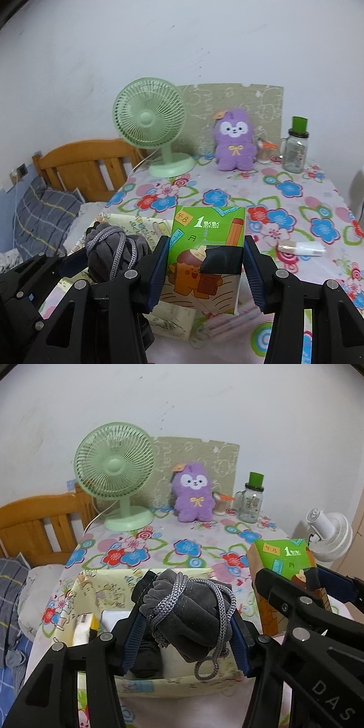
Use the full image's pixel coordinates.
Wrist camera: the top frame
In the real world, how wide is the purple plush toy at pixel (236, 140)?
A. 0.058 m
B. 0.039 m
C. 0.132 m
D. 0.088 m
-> C
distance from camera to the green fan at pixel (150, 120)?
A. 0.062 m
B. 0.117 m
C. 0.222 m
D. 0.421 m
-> D
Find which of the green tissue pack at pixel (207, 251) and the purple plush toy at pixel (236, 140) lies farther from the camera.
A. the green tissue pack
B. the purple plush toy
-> B
